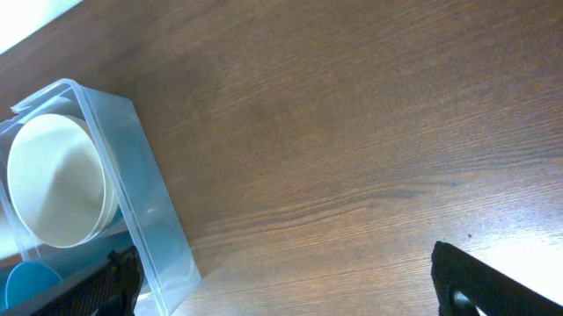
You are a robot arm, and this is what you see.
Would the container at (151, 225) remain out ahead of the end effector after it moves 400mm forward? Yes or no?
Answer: no
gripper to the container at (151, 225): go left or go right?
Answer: I'm going with left.
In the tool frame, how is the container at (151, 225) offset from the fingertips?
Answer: Move 159mm to the left, 152mm down and 212mm forward.
